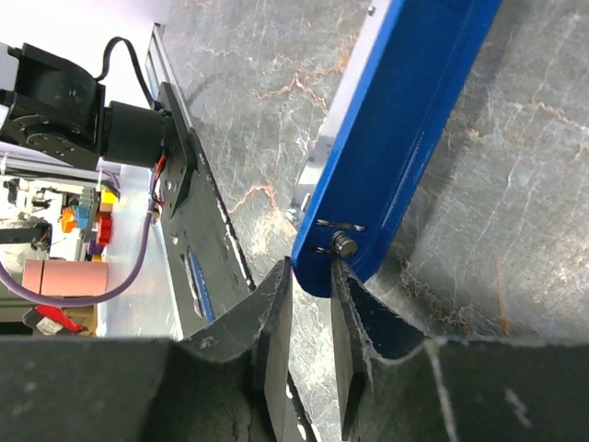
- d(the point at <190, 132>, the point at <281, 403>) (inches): 13.2
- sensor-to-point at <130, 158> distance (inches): 16.3
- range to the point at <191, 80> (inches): 16.6
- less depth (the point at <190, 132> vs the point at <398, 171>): point at <398, 171>
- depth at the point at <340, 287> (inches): 4.4
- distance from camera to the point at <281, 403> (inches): 4.1
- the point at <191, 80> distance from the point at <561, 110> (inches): 15.2
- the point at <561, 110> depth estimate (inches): 3.9
